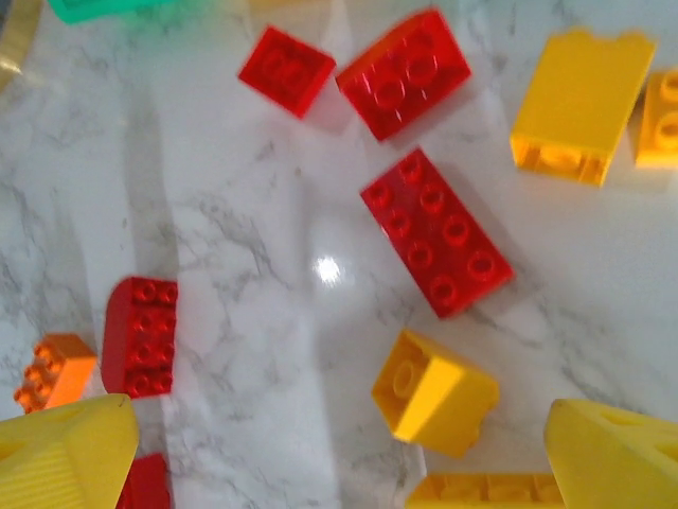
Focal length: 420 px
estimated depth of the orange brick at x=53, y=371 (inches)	9.7
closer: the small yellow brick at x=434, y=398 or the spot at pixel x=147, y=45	small yellow brick at x=434, y=398
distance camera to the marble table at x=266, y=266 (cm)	21.7
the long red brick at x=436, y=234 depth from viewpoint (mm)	157
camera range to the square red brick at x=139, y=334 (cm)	21.6
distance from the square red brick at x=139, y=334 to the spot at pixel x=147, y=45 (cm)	20.9
